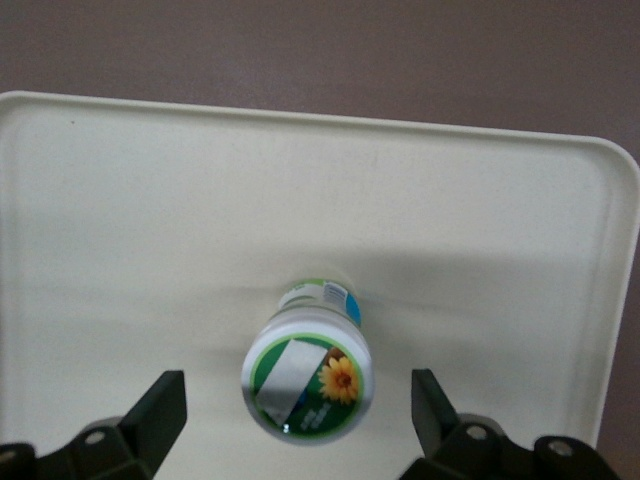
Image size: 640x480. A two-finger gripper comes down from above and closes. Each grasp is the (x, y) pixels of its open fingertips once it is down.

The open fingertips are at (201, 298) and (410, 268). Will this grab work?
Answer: No

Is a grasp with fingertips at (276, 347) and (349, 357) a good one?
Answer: No

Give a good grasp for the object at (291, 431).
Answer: [[230, 338], [395, 365]]

